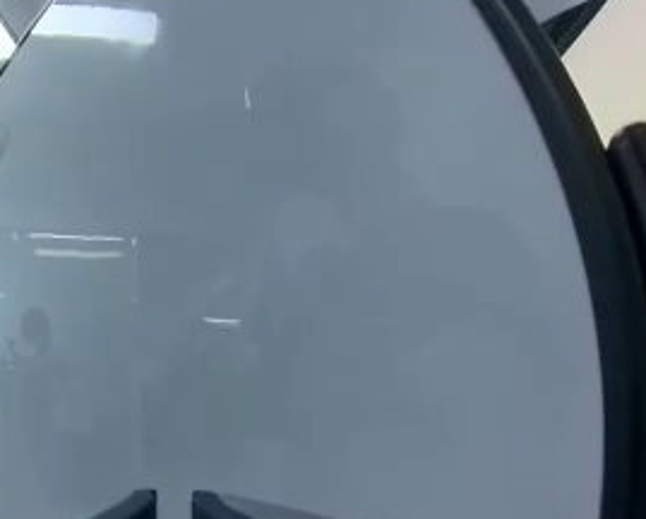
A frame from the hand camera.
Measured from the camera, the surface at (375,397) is 145 millimeters away.
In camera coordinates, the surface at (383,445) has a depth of 139 millimeters.
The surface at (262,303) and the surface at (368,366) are 58 millimeters apart.
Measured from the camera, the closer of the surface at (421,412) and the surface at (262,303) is the surface at (421,412).
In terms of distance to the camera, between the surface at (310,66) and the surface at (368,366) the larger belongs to the surface at (310,66).
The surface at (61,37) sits 390 millimeters from the camera.
